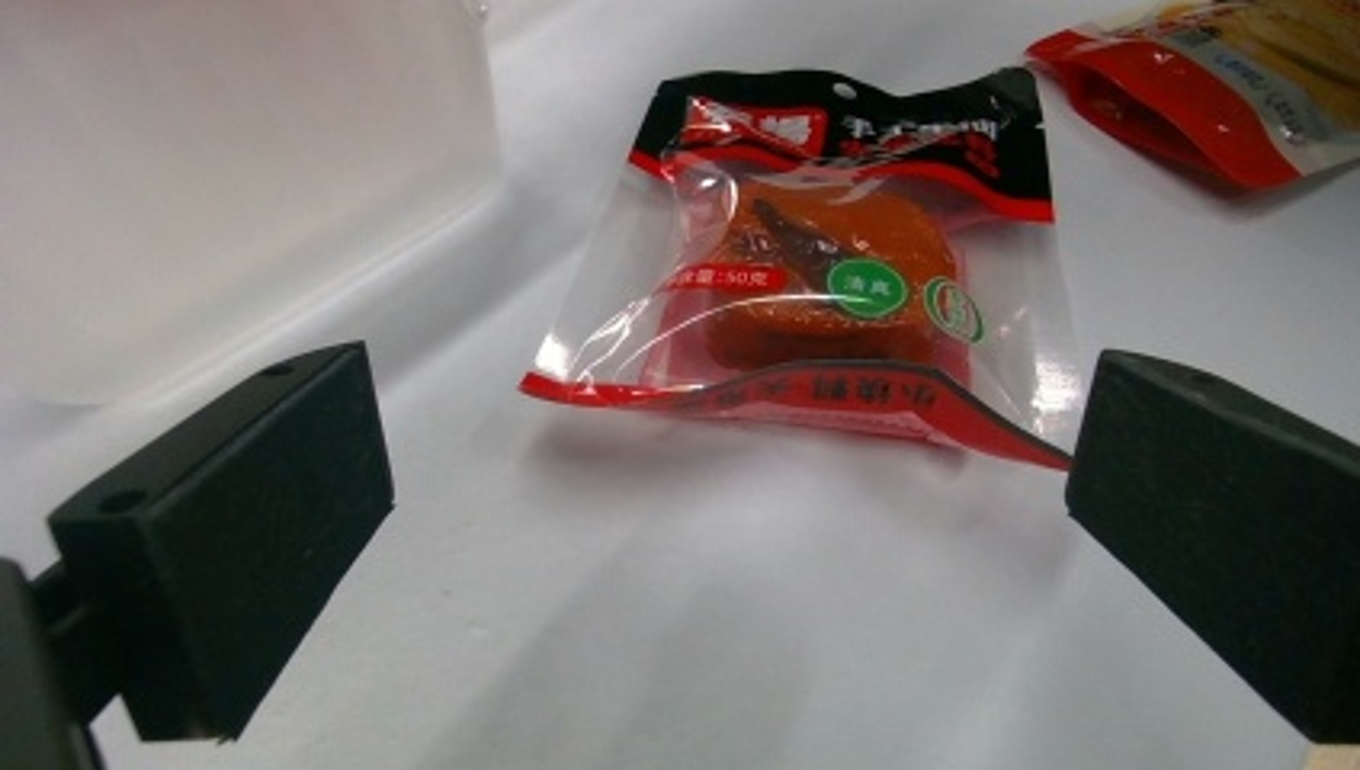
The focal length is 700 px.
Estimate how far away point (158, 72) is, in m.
0.127
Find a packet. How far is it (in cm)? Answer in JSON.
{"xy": [819, 283], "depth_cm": 15.1}
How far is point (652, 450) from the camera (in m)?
0.158
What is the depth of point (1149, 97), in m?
0.203
